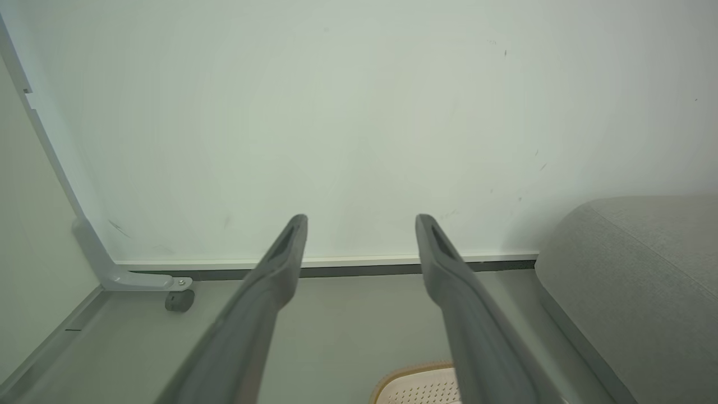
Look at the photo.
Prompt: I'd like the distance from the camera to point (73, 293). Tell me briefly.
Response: The camera sees point (73, 293) at a depth of 54 centimetres.

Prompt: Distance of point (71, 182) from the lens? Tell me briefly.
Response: From where the picture was taken, point (71, 182) is about 53 centimetres away.

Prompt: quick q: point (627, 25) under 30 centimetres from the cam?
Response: no

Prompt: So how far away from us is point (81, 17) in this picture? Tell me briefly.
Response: Seen from the camera, point (81, 17) lies at a depth of 42 centimetres.

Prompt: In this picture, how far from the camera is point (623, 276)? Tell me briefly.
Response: The distance from the camera to point (623, 276) is 46 centimetres.

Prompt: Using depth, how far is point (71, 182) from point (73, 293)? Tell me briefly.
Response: Straight-line distance, point (71, 182) to point (73, 293): 23 centimetres.

